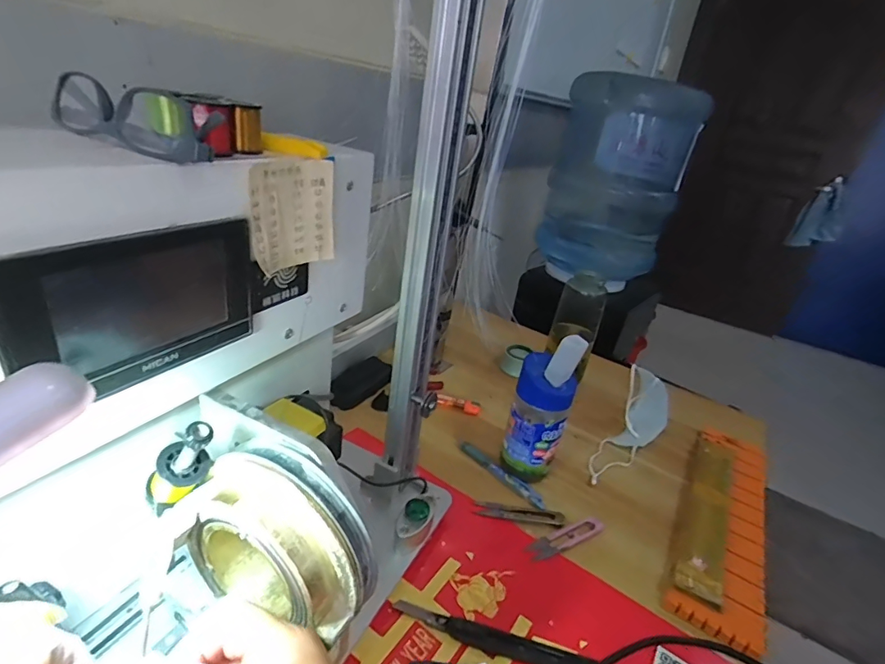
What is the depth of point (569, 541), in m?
0.49
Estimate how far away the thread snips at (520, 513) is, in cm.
52.0
